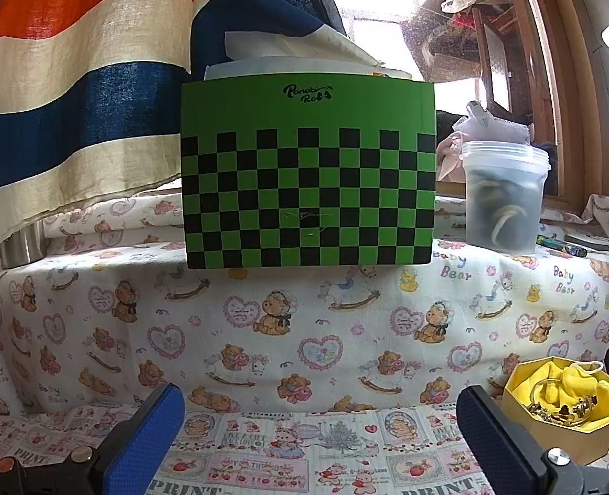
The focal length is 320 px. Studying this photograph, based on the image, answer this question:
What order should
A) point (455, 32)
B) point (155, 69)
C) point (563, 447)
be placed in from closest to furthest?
point (563, 447) < point (155, 69) < point (455, 32)

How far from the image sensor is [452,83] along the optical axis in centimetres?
138.6

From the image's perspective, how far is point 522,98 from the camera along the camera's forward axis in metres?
0.830

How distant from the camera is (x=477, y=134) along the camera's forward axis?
1.390 ft

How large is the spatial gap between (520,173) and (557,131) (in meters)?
0.300

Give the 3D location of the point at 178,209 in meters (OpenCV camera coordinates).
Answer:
(-0.143, -0.046, 0.345)

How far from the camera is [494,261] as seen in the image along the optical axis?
241 mm

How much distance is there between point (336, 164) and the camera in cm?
20.2

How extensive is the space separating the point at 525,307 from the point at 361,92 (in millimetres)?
236

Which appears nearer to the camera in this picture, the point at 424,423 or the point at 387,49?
the point at 424,423

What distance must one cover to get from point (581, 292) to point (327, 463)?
29.5 centimetres

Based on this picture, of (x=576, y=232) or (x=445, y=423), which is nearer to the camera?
(x=445, y=423)

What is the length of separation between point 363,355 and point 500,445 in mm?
195

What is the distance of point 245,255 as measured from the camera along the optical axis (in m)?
0.215

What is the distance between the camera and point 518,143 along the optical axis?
408 millimetres

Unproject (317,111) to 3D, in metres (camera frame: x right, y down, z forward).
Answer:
(0.008, -0.088, 0.195)

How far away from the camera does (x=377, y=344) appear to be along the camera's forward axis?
0.828 ft

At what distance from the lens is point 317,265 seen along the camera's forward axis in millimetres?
218

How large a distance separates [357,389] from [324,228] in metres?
0.148

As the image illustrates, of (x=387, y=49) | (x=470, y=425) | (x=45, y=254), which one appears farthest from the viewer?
(x=387, y=49)

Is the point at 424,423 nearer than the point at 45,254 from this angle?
Yes

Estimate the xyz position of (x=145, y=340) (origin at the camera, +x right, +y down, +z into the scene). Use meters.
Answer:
(-0.139, 0.077, 0.247)

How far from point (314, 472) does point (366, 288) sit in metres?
0.143
